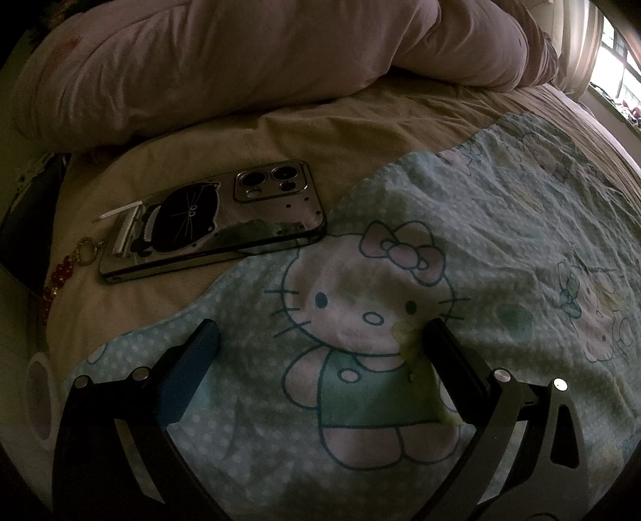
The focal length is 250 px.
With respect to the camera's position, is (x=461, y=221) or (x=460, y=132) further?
(x=460, y=132)

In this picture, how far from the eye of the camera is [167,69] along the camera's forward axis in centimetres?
13.9

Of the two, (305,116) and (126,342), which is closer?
(126,342)

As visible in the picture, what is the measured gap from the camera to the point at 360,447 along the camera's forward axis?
0.07m

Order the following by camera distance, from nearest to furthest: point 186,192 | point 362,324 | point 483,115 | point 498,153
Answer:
point 362,324 < point 186,192 < point 498,153 < point 483,115

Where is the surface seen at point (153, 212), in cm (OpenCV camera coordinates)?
(-11.6, -3.0, 14.2)

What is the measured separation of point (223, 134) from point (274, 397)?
0.20 meters

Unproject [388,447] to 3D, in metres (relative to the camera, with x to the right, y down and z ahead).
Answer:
(0.026, 0.072, 0.069)

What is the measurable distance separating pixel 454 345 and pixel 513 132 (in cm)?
27.7

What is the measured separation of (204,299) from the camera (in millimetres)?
113

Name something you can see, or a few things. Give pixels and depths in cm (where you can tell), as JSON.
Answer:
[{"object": "smartphone", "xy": [212, 217], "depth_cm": 13.7}, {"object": "light green cartoon-cat print cloth", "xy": [461, 281], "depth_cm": 10.7}, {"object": "beaded charm", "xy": [60, 277]}, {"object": "pink duvet", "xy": [281, 60], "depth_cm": 16.9}, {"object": "bed", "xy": [361, 132], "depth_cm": 17.6}]

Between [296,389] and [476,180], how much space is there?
17.9cm

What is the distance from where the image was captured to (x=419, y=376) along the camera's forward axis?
0.286ft

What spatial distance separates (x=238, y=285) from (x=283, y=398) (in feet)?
0.19

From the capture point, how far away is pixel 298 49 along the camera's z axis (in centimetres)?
16.4

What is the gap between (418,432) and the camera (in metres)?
0.07

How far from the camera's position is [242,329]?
0.10 m

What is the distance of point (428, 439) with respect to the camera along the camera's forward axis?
0.222 feet
